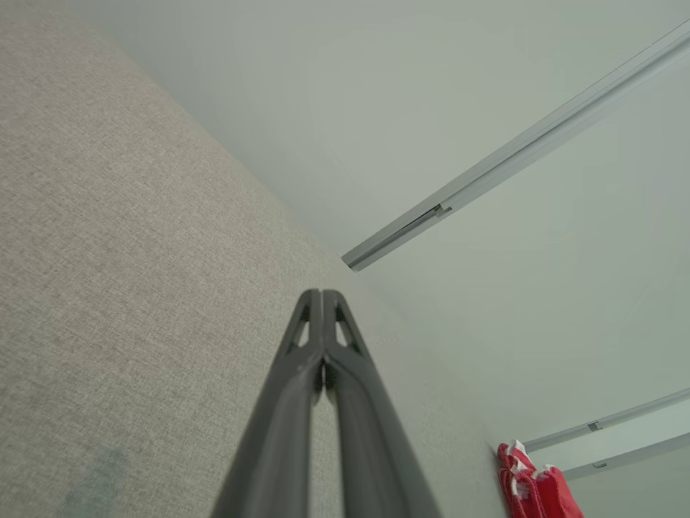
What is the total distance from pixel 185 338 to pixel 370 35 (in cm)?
55.5

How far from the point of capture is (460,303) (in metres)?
0.90

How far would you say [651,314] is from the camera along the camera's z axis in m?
0.89

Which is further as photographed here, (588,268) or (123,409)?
(588,268)

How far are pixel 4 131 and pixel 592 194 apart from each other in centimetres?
86.8

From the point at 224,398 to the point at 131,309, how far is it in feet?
0.25

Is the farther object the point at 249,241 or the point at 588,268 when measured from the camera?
the point at 588,268

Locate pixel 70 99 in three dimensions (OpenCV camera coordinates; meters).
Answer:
(-0.200, -0.116, 0.238)

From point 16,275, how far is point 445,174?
0.68 meters

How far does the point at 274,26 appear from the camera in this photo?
1.795 feet

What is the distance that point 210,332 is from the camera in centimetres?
22.6

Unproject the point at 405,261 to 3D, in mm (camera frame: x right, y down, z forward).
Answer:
(136, 6, 835)

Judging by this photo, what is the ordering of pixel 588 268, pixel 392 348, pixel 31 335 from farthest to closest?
pixel 588 268, pixel 392 348, pixel 31 335

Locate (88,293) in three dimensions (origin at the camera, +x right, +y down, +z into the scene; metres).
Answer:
(-0.134, 0.018, 0.177)

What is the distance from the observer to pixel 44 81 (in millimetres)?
228

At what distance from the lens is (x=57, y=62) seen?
24.9 cm

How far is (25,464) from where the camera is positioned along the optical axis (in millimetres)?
127

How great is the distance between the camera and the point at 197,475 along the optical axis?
17.7 centimetres

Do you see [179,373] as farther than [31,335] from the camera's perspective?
Yes

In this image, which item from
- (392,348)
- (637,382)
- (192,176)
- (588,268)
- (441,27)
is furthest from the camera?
(637,382)

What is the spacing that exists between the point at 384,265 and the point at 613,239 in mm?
493

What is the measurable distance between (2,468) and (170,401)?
0.238ft

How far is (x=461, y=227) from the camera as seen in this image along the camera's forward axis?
778 mm
